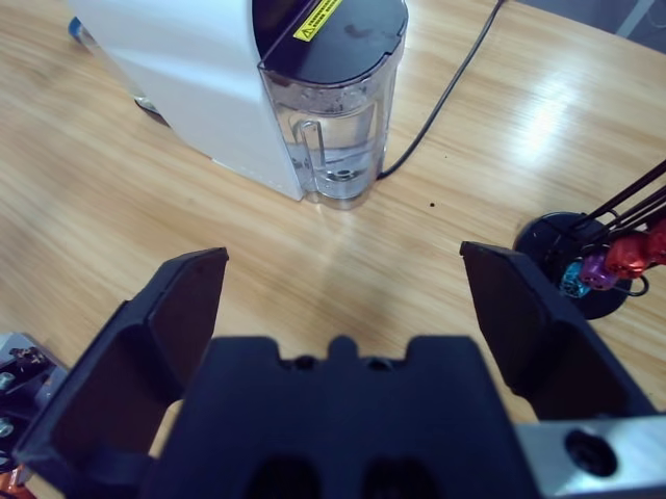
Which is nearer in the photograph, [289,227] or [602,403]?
[602,403]

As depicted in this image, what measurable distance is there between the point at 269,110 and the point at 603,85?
0.42 m

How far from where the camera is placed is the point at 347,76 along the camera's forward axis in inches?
7.27

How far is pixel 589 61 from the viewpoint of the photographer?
38.5 centimetres

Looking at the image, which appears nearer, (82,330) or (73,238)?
(82,330)

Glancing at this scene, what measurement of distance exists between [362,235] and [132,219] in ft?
0.87

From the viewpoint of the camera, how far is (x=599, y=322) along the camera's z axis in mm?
291

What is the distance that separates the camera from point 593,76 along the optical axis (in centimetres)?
37.7

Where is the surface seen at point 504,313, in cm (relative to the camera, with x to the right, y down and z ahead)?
(4.8, 1.4, 9.1)

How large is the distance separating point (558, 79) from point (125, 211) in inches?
21.61

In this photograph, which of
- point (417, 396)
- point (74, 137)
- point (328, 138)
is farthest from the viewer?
point (74, 137)

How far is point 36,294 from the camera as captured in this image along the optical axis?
0.33 meters

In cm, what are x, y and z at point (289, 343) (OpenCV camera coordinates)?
(-5.1, 7.7, 30.2)

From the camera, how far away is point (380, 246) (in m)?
0.33

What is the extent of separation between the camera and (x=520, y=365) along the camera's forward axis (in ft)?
0.27

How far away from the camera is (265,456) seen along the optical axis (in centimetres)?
4.1

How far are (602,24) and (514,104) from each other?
1.72 m
